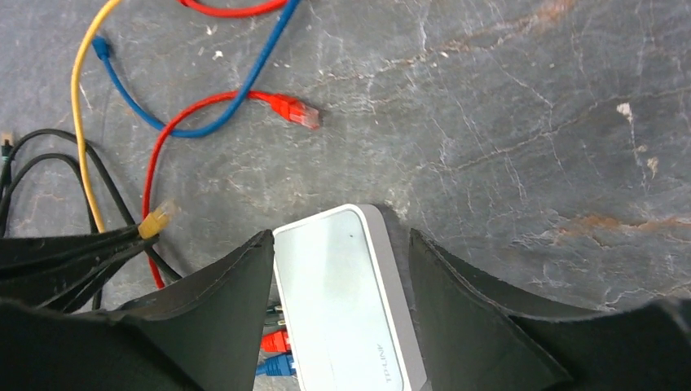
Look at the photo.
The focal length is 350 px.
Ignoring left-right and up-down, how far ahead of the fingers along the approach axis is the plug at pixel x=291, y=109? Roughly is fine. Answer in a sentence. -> The gripper's remaining advance to be level with the plug at pixel x=291, y=109 is 10 cm.
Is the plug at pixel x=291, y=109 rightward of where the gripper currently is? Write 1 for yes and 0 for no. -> 0
